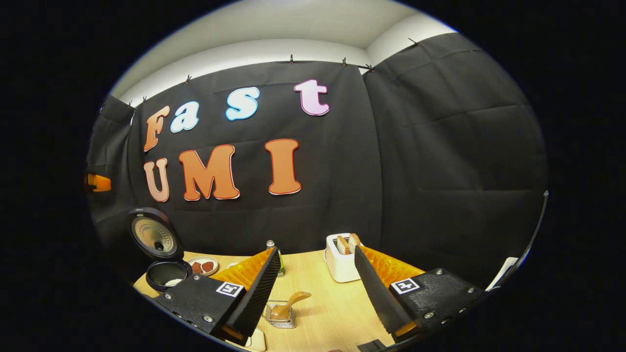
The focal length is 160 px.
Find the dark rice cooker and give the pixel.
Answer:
(164, 275)

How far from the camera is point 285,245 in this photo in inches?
31.12

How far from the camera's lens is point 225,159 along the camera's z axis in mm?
713

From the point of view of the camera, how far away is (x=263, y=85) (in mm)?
736

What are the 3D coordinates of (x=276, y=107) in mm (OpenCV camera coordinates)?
(-202, -445, 758)

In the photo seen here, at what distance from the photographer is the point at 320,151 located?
0.809 metres

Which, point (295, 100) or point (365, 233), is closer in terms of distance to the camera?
point (295, 100)

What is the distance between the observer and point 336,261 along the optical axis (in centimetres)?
46.0

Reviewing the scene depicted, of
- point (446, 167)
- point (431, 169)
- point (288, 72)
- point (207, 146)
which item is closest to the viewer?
point (446, 167)

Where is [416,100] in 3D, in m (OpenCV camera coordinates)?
(0.535, -0.464, 0.578)

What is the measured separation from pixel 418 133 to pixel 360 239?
75.5 cm

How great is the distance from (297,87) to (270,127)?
33.4 cm

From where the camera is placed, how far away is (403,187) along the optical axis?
0.722 metres

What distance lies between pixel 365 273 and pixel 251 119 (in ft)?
2.827

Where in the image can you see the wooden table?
(323,313)

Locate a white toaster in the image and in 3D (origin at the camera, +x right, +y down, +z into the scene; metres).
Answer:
[341, 259], at (0.092, 0.298, 0.448)

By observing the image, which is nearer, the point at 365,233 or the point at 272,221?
the point at 272,221

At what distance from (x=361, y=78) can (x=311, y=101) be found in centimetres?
46.7

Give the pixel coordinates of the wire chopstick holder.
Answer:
[280, 318]

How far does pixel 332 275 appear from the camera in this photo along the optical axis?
499 mm

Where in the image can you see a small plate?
(202, 266)

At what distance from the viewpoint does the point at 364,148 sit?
2.778 feet
